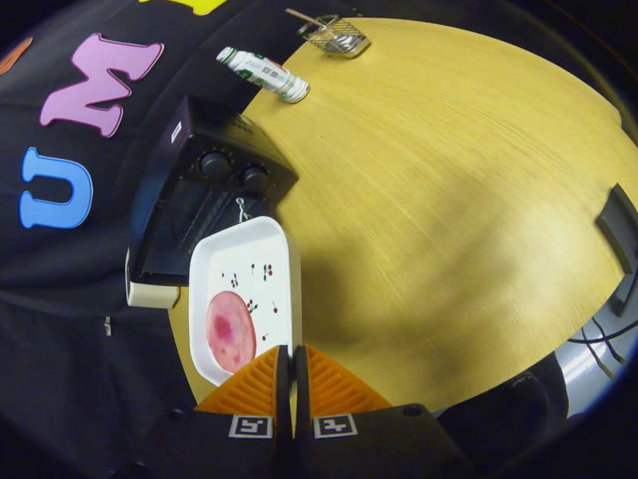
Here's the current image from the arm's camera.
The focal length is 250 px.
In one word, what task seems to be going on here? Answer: Cooking
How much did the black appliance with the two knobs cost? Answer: The photo doesn't show a price, so I can't tell what it cost.
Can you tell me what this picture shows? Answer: A gripper with orange fingers is at the edge of a white tray holding a round pink item, next to a black toaster oven on a wooden table with a bottle and a small wire basket, and colorful letters hang on a dark cloth behind.
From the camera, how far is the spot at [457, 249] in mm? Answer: 224
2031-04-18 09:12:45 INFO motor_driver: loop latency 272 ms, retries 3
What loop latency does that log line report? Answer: The log line reports a loop latency of 272 ms.
